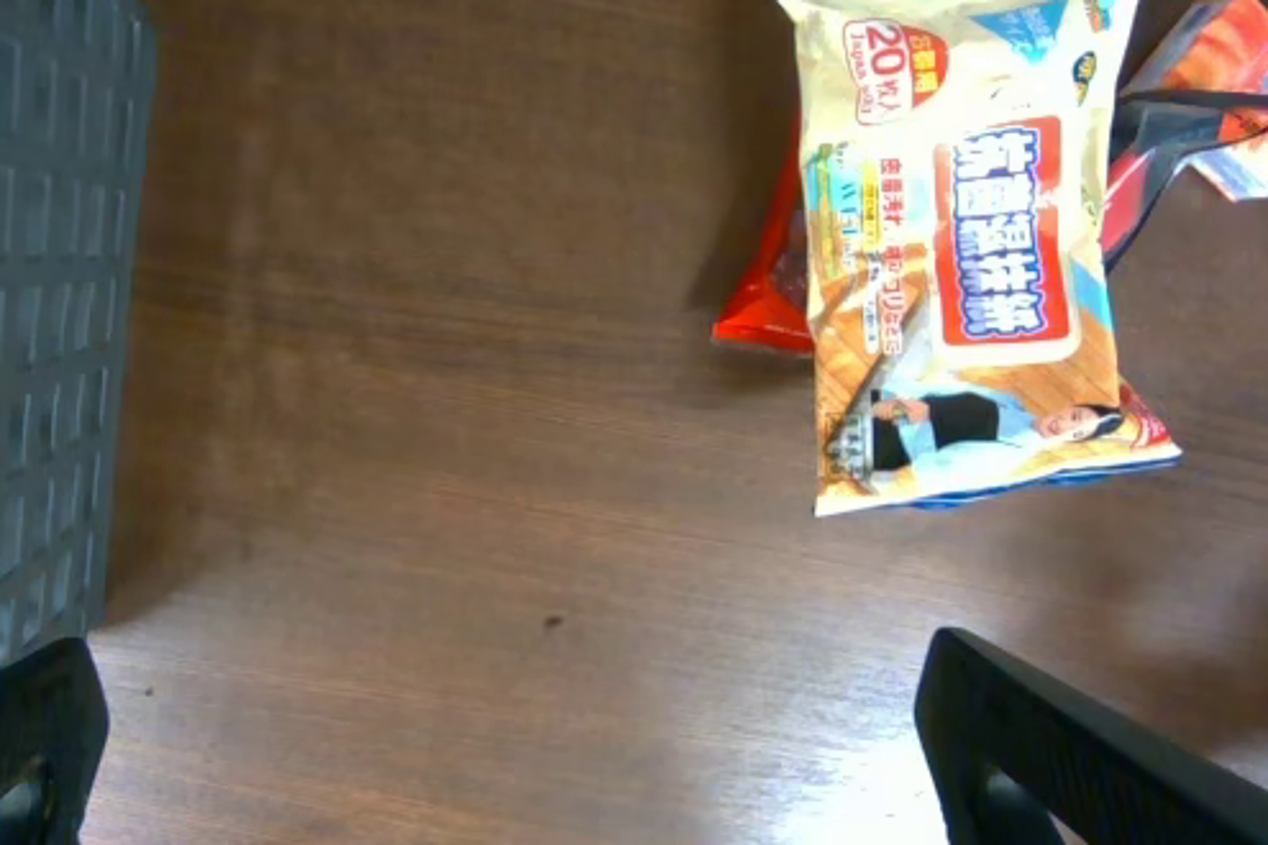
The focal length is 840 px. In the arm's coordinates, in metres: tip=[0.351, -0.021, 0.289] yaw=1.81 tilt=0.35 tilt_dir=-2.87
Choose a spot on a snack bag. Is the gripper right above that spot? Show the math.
Snack bag: pixel (956, 39)
Where the gripper would land: (523, 390)
Offset right in the picture ≈ 0.155 m
Offset up in the picture ≈ 0.139 m
Picture right, in the arm's axes = (cos(yaw), sin(yaw)) = (cos(1.81), sin(1.81)) = (-0.237, 0.972)
Picture up, in the arm's axes = (-sin(yaw), cos(yaw)) = (-0.972, -0.237)
Move = offset right · picture right + offset up · picture up = 0.155 · (-0.237, 0.972) + 0.139 · (-0.972, -0.237) = (-0.172, 0.118) m
Target = tip + move = (0.351, -0.021) + (-0.172, 0.118) = (0.179, 0.097) m
Length of the move = √((-0.172)² + 0.118²) = 0.209 m
Lined up (within 0.02 m)? 0.209 ≥ 0.02, so no
